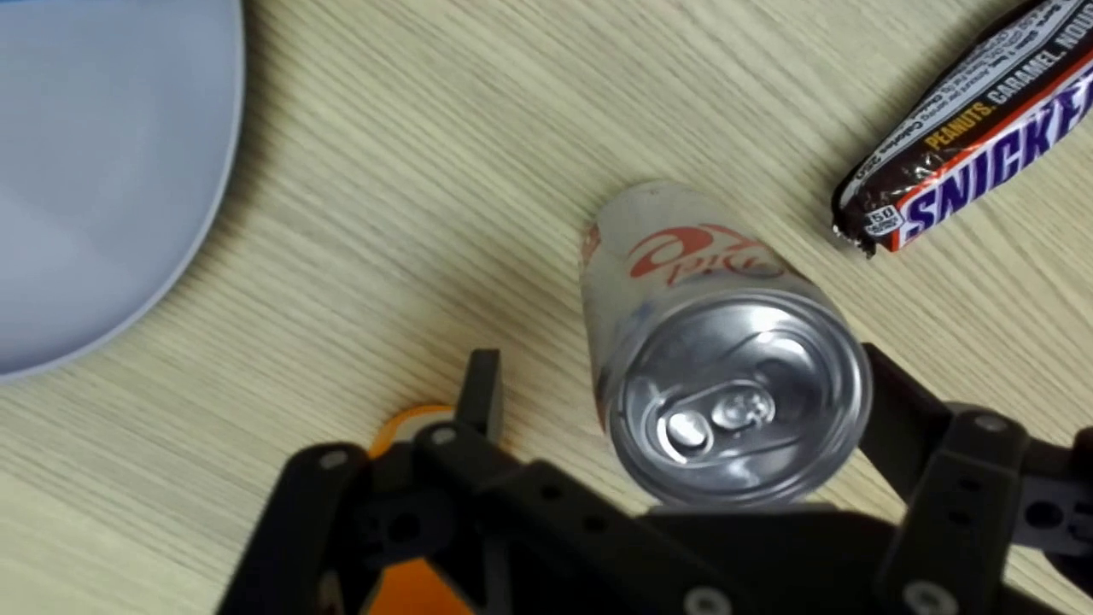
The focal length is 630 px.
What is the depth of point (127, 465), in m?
0.262
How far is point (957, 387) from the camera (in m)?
0.245
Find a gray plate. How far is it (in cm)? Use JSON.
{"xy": [123, 71], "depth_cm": 20.2}
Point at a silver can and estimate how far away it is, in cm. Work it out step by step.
Position in the image: (734, 381)
Edge pixels: (590, 358), (846, 325)
Apparent span = √((846 - 590)² + (358 - 325)²) = 258 px
Actual span ≈ 5.3 cm
Distance = focal length · actual span / apparent span = 630 · 5.3 / 258 = 12.9 cm
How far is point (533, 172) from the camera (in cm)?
21.5
